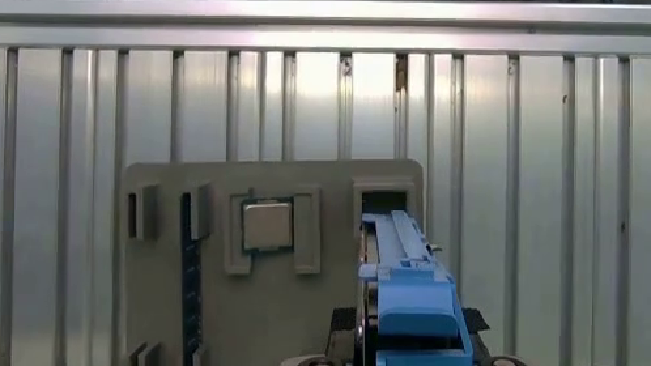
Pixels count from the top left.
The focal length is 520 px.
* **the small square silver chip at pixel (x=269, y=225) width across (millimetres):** 33
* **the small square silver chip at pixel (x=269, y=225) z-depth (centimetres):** 35.1
